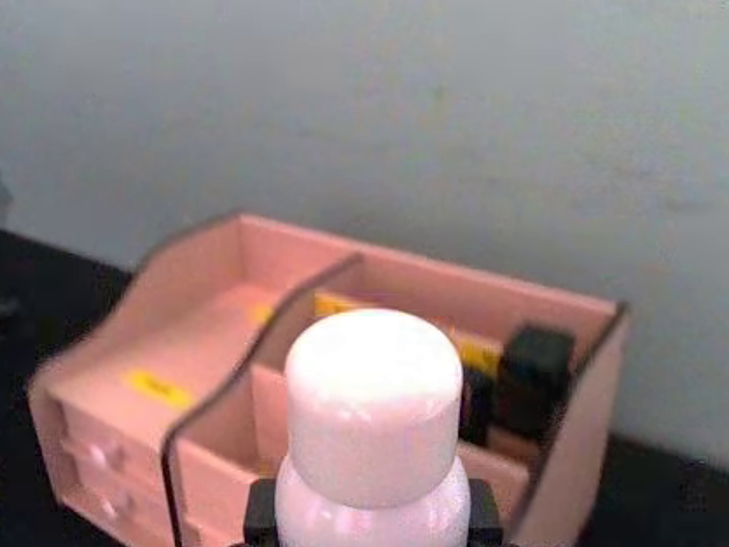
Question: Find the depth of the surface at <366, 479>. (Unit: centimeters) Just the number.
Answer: 12.1

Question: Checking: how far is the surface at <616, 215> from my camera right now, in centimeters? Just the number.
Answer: 44.6

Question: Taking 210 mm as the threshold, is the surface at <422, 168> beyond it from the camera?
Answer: Yes.

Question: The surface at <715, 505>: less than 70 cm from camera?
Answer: Yes.

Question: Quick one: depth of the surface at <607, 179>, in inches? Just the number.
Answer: 17.4

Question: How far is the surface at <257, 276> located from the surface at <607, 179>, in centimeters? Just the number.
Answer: 25.0

